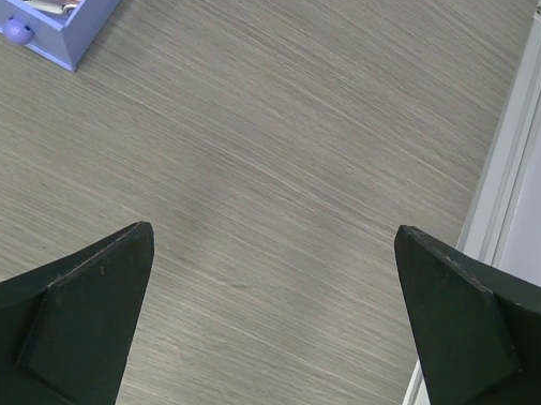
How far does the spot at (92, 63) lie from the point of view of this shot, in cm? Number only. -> 34.7
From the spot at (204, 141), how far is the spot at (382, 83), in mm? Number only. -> 199
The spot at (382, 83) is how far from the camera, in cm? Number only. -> 42.8
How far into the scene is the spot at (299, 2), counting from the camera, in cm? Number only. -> 40.9
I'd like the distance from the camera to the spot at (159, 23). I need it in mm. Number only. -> 367
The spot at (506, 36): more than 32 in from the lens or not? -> No.
